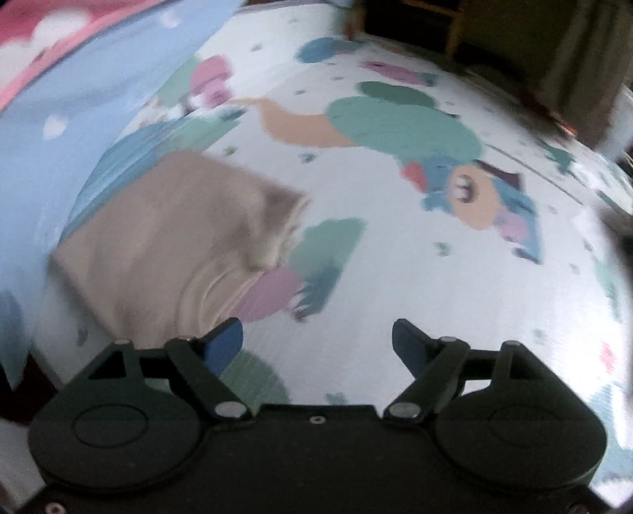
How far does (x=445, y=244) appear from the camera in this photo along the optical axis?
1.263 ft

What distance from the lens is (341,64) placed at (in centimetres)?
72.5

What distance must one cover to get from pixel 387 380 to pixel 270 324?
0.136m

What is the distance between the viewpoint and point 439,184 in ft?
1.496

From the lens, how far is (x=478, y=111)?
0.666 metres

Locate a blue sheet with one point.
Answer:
(79, 119)

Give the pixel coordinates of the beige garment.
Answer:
(170, 237)

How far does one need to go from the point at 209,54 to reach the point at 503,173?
63.1cm

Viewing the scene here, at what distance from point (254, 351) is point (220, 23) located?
563 mm

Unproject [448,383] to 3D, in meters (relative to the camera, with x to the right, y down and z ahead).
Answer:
(0.036, 0.035, 0.071)

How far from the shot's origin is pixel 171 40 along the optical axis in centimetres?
33.7

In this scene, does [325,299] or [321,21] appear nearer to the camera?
[325,299]

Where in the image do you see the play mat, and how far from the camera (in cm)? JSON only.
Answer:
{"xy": [396, 277], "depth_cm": 34.8}

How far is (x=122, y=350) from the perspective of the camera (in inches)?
3.04

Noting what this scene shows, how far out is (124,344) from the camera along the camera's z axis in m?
0.082

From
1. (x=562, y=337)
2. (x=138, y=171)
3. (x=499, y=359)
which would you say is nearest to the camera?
(x=499, y=359)

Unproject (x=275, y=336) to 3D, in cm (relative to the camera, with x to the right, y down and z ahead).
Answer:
(-4.5, 8.3, 29.5)

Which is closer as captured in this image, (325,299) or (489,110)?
(325,299)

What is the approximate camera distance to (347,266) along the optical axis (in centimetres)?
35.0

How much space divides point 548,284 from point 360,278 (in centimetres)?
32.0
